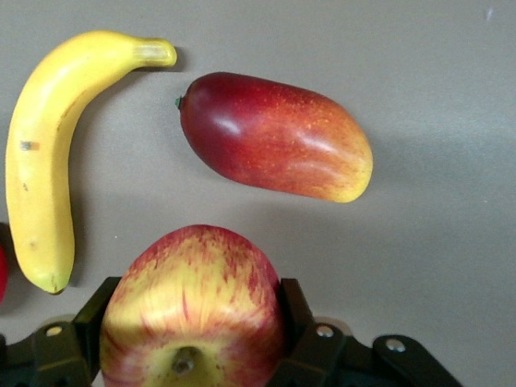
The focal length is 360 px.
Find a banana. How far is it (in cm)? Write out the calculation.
Location: (90, 61)
Endpoints: (15, 248), (119, 33)
Span in the image = sqrt((119 - 15)**2 + (248 - 33)**2) = 239 px
True span ~ 15.7 cm
Depth = focal length * true span / span in the image = 360 * 15.7 / 239 = 23.6 cm
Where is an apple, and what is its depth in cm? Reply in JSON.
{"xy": [193, 317], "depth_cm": 11.2}
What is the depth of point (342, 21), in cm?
23.7
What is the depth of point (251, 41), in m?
0.24
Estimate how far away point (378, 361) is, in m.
0.10
